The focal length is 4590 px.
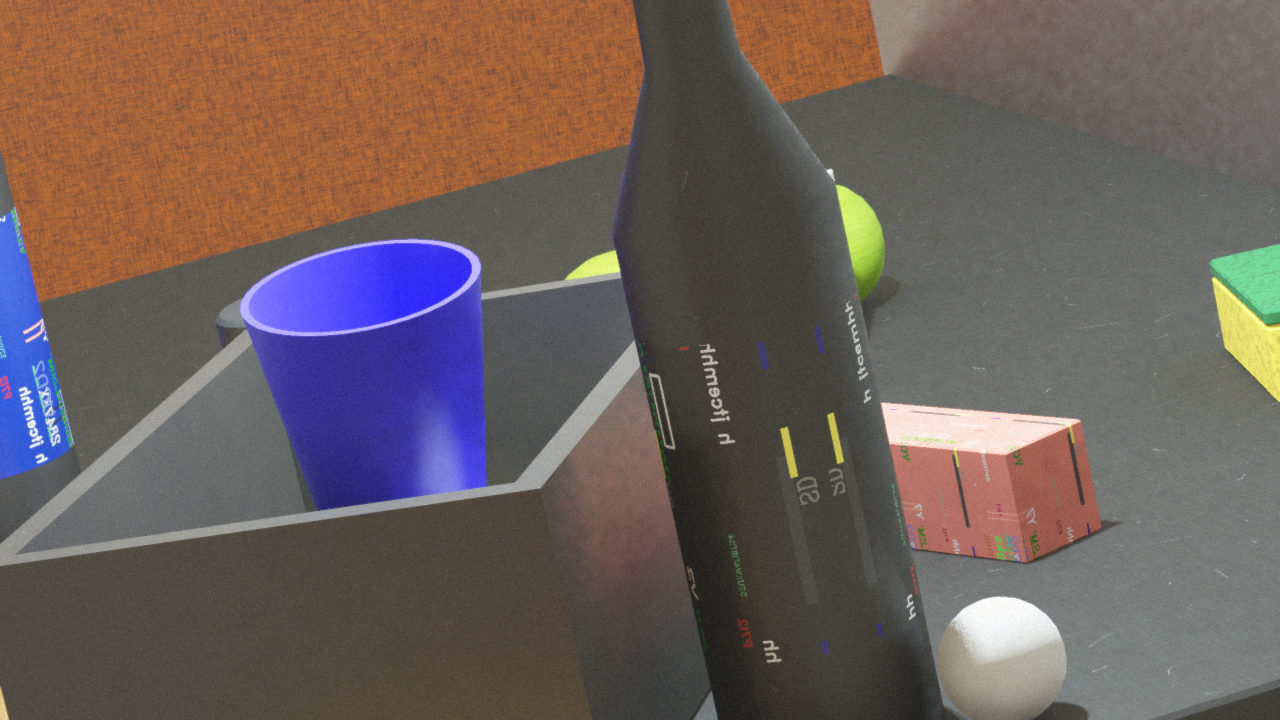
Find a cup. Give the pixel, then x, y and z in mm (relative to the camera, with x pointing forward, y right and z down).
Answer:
[379,378], at (1605, -91, 6)

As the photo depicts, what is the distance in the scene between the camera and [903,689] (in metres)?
1.526

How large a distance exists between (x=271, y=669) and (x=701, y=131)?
227 millimetres

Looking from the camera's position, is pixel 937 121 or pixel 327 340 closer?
pixel 327 340

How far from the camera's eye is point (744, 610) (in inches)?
59.64

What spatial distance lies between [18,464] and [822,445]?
613 millimetres

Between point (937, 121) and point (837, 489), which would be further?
point (937, 121)

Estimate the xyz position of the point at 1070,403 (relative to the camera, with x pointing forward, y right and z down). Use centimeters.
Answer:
(191.1, 17.9, 1.8)

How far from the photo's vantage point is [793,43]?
478.9 cm

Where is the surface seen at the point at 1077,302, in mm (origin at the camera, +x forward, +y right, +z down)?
(2079, 198, -26)

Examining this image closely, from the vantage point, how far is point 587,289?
175.6cm

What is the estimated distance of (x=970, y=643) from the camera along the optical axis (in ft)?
4.950

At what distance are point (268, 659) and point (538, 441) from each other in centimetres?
28.9

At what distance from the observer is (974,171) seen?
2405 mm

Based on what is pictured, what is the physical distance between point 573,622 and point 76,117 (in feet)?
10.752

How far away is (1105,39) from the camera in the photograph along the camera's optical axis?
7.802 ft

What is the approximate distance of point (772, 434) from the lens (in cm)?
149.5

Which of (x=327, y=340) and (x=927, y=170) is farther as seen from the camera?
(x=927, y=170)
